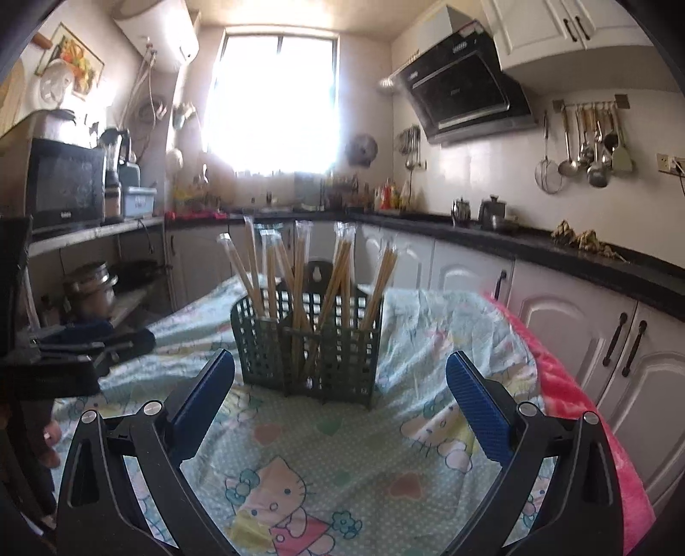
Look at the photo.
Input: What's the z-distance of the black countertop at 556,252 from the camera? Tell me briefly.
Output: Looks like 46.2 centimetres.
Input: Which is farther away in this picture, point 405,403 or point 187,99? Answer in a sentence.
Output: Point 187,99 is deeper.
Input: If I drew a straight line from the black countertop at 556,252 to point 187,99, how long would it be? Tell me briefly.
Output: approx 252.2 centimetres
